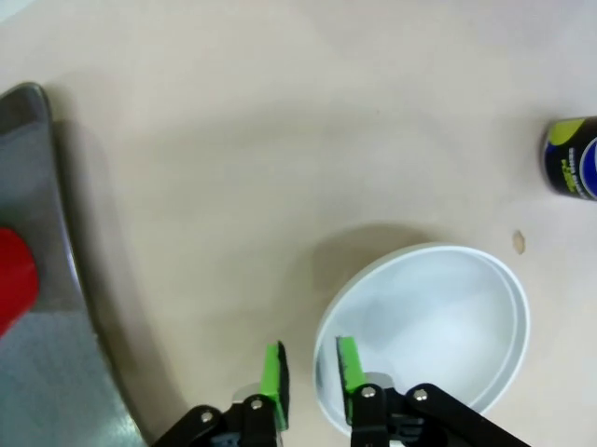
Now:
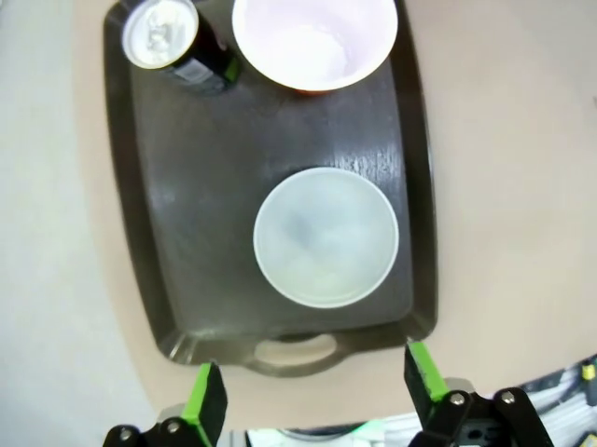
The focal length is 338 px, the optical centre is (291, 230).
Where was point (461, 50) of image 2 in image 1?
[197, 204]
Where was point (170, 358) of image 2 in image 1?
out of view
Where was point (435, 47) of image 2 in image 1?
[140, 214]
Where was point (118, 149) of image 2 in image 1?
out of view
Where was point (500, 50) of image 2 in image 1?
[304, 173]
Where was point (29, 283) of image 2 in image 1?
out of view
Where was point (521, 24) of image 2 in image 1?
[375, 87]
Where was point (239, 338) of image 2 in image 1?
out of view
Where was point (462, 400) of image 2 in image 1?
on the gripper
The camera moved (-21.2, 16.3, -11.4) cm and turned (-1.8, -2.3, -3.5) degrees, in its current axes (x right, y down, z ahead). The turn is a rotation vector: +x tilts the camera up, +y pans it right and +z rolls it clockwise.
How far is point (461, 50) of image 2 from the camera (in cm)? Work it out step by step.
Match in image 1: (197, 204)
Lens distortion: too large to triangulate
Estimated depth ≈ 28.0 cm
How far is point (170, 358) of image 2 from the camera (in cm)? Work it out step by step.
Match in image 1: out of view, so can't triangulate
Estimated depth ≈ 33.3 cm
